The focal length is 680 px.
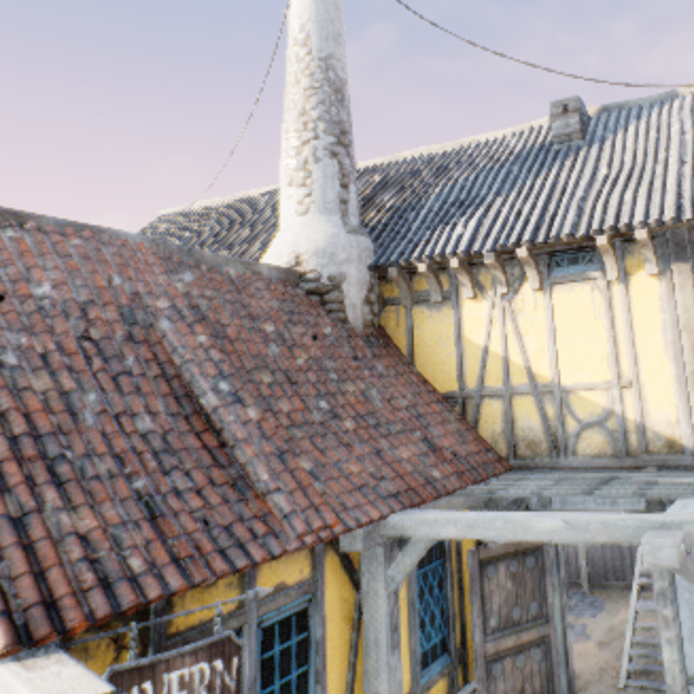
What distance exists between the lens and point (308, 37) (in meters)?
10.3

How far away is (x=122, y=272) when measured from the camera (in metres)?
7.01

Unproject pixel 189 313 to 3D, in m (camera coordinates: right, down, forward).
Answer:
(-1.49, -0.39, 7.12)

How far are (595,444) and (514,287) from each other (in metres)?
2.32

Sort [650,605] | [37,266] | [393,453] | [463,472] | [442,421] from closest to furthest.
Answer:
[37,266] < [393,453] < [463,472] < [442,421] < [650,605]

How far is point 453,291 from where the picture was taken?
979 cm

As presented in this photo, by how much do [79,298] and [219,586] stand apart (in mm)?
2682

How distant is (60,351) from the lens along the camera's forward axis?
5.78 m

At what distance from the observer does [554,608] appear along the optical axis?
8.85m

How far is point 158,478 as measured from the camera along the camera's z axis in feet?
17.8

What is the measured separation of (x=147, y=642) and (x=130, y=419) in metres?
1.53

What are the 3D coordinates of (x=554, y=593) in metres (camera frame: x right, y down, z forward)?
(2.66, 3.02, 8.85)

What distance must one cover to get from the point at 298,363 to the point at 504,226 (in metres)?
3.45

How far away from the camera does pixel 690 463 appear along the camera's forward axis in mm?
7873

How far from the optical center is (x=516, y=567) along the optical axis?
8.70m

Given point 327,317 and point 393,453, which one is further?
point 327,317

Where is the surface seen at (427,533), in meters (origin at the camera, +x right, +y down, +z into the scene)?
(0.78, 1.64, 6.54)

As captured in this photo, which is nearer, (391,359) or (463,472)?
(463,472)

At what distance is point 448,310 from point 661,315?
3020mm

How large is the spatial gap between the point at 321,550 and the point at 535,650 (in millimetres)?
3805

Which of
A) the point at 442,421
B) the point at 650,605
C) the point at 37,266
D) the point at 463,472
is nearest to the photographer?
the point at 37,266

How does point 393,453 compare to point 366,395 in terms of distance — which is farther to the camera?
point 366,395

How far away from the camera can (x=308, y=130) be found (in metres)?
10.2
